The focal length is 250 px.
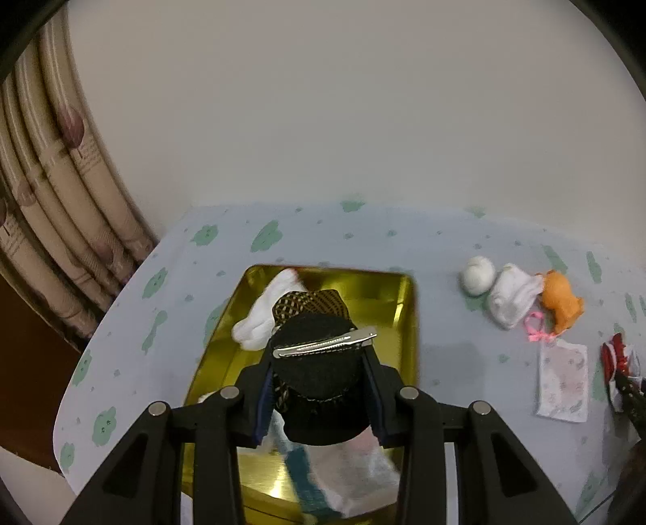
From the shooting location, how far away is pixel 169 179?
0.453 m

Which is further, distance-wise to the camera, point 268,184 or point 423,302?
point 268,184

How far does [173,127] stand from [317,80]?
0.959ft

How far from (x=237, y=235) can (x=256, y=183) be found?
10.7 cm

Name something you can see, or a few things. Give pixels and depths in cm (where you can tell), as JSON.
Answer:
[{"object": "pale packet", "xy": [355, 465], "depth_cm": 12.4}, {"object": "curtain", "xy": [53, 178]}, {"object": "white ball", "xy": [479, 275], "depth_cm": 23.8}, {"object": "white sock", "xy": [263, 319], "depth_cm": 19.1}, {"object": "open gold tin", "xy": [406, 319]}, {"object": "tissue packet", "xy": [563, 380]}]

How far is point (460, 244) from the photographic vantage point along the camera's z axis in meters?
0.306

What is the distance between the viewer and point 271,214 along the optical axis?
0.409m

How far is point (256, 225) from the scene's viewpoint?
39.8cm

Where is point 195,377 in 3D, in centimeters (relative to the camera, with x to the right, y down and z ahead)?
(-10.4, 8.3, 17.9)

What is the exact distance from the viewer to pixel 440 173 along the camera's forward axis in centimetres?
31.4

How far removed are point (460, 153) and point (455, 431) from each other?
1.157 ft

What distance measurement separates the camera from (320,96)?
27.5 cm

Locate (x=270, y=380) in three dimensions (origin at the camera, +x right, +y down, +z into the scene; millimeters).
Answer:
(-19, 39, 90)

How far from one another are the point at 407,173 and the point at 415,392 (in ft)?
1.109

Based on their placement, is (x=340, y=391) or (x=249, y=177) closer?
(x=340, y=391)

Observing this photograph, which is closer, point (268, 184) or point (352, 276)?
point (352, 276)

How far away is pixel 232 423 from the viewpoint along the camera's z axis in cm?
6.6

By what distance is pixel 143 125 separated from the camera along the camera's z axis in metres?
0.348
